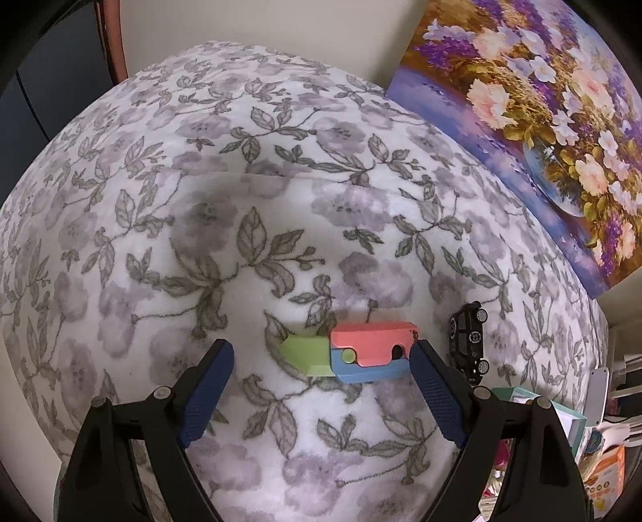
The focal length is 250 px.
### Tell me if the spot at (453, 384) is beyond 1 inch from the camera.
Yes.

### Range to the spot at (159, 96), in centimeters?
25.4 centimeters.

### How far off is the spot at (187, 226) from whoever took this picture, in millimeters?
192 millimeters.

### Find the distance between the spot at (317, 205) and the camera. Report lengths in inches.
8.6 inches.

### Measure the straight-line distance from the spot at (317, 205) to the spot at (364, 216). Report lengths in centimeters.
4.5 centimeters.

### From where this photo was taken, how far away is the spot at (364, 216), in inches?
8.9 inches.

